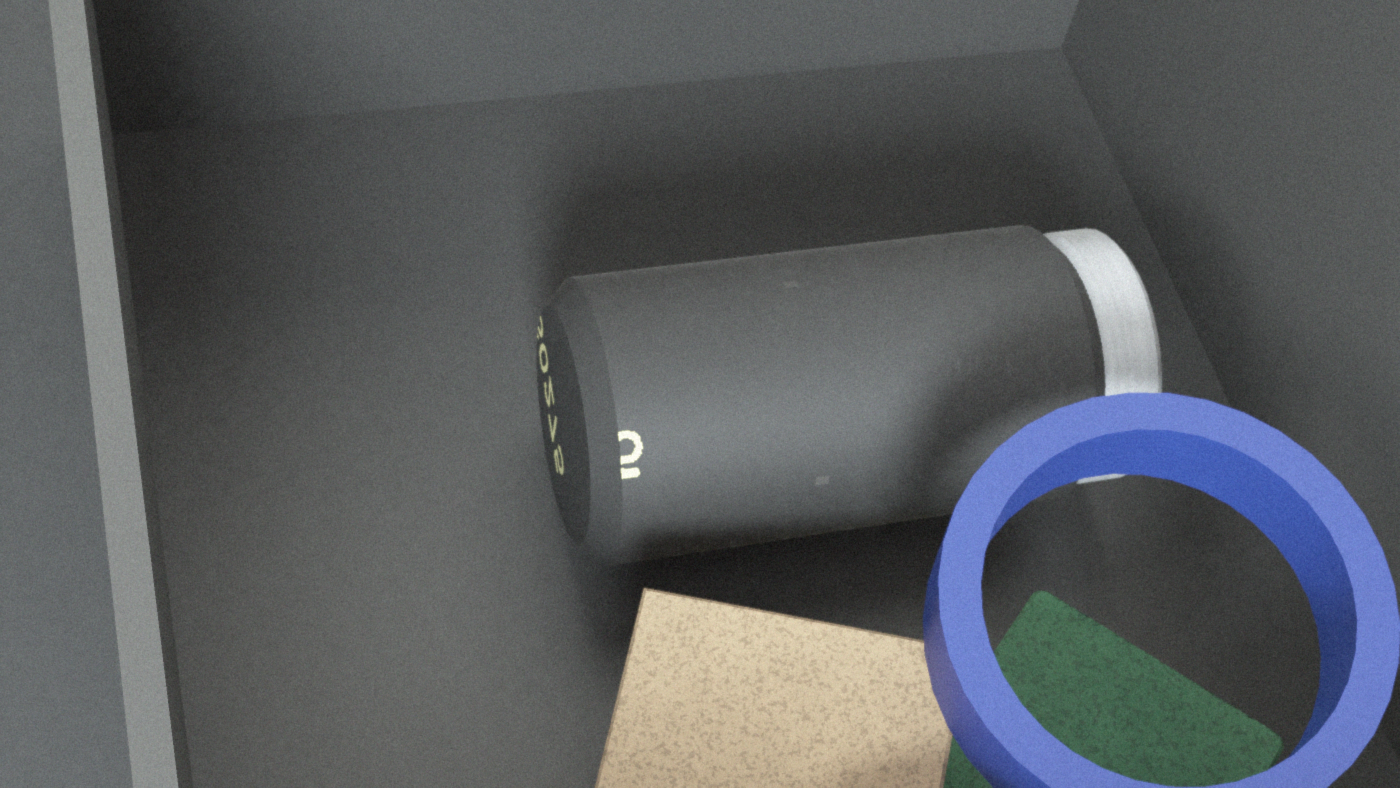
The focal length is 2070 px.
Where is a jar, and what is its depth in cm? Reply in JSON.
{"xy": [822, 382], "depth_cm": 47.6}
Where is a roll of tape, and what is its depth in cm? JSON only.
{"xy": [1213, 466], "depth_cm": 44.1}
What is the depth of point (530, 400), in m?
0.541
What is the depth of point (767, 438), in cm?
47.3
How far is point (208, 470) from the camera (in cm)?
51.6
